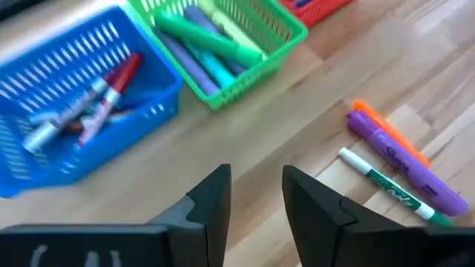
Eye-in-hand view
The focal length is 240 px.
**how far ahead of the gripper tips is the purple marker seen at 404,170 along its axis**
9.8 centimeters

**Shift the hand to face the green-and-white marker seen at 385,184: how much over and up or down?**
12.2 centimeters to the right; 6.0 centimeters down

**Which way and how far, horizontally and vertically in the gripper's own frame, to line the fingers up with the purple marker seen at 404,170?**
14.1 centimeters to the right; 4.8 centimeters down

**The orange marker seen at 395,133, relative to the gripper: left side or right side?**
Right

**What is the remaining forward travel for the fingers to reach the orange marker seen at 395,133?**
12.0 centimeters

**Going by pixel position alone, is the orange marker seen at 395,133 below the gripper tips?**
No

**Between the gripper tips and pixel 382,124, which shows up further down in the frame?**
The gripper tips

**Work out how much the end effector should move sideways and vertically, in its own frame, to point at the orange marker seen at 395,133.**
14.0 centimeters to the right; 2.1 centimeters down

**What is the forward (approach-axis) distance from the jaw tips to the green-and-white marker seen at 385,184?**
9.2 centimeters

